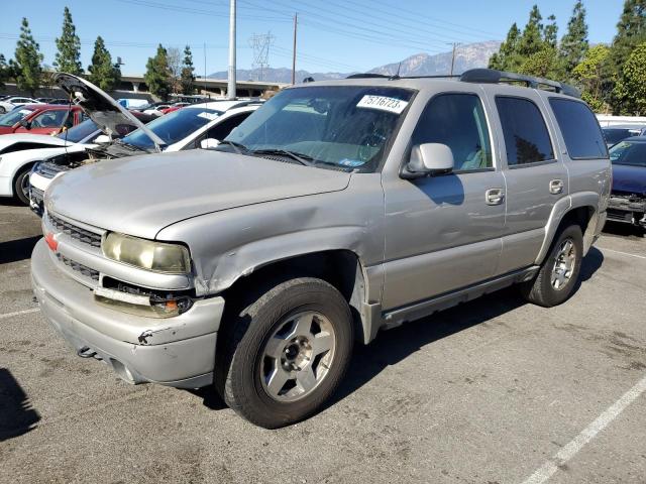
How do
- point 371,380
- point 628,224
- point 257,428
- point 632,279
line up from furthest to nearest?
point 628,224
point 632,279
point 371,380
point 257,428

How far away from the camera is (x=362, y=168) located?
3264 millimetres

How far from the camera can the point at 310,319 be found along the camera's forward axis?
2990mm

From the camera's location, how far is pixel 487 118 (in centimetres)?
401

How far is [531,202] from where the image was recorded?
14.2ft

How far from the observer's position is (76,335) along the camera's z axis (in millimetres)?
2744

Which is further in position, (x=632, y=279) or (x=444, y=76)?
(x=632, y=279)

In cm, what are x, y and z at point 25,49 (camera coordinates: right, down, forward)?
(-3481, -2252, 6266)

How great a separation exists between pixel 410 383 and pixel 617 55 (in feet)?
187

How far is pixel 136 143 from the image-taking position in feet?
22.9

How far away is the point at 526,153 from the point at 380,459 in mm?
2751

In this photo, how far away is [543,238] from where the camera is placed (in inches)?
182

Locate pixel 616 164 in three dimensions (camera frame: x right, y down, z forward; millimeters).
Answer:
(5535, -1458, 10102)

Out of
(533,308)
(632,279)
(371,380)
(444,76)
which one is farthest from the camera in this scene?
(632,279)

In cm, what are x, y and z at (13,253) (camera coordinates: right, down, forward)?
(-363, 14, 628)

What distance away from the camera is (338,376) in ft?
10.6

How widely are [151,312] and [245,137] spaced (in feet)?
6.06

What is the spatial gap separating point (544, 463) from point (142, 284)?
2.30 metres

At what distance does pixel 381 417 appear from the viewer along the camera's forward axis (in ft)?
10.6

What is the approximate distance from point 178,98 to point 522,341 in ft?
183

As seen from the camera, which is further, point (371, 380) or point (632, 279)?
point (632, 279)

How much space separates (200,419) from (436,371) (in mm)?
1706

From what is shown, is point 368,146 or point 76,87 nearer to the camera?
point 368,146
